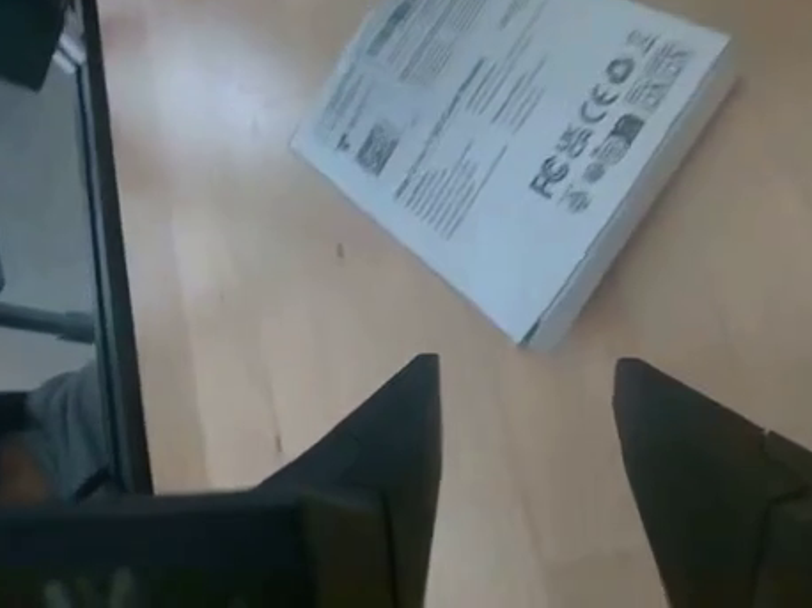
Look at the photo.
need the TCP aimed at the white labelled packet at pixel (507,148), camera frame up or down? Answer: Up.
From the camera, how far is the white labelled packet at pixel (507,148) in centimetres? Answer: Approx. 15.2 centimetres.
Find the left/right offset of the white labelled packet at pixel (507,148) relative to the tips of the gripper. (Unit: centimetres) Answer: 0.5 centimetres to the left.
